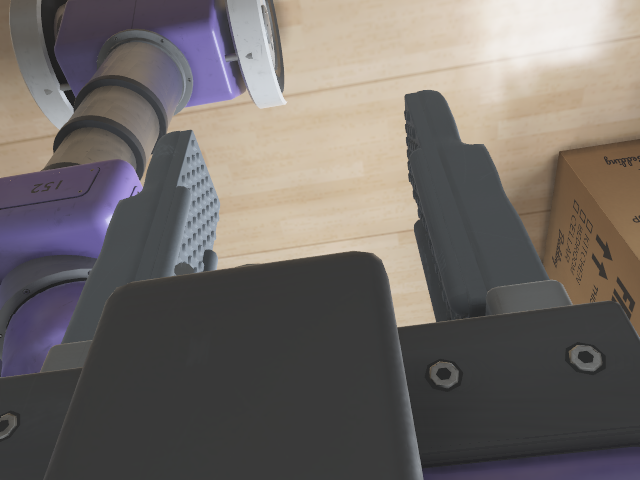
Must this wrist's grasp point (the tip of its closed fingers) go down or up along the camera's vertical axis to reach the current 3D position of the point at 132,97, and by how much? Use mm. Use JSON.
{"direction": "up", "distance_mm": 220}

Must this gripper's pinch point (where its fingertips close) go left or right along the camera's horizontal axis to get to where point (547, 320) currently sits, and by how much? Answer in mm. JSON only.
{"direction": "right", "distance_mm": 35}

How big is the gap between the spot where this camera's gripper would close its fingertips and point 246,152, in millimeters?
1547

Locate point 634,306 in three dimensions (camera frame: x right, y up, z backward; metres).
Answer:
(0.800, -0.169, -1.345)

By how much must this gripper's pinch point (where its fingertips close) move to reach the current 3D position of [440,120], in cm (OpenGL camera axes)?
(3.4, 0.4, 2.6)

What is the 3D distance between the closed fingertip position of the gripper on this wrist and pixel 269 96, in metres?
1.100

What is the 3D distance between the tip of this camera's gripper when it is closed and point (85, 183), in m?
0.402

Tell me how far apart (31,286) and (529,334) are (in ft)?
1.607

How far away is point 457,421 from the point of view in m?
0.064

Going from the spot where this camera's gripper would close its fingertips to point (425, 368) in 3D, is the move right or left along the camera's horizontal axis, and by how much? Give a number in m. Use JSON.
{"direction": "right", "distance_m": 0.018}

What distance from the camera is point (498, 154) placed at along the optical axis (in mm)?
1695

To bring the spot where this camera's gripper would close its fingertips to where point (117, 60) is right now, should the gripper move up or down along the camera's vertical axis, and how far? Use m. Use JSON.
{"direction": "up", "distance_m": 0.307}

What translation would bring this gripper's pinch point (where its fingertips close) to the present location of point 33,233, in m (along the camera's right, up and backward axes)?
(-0.253, -0.020, -0.319)

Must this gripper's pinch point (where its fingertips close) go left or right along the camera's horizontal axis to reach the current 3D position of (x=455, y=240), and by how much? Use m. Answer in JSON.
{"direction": "right", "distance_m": 0.030}

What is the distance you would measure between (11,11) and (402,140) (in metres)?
1.070

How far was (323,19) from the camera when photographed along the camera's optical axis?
141.3cm

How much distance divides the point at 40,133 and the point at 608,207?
1.665 metres

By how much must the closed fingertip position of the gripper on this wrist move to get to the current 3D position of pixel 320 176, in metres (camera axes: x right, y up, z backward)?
(0.006, 0.182, -1.574)

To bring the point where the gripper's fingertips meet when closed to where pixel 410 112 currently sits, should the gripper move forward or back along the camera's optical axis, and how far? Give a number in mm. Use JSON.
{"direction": "back", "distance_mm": 20}

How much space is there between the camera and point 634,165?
157.2 cm
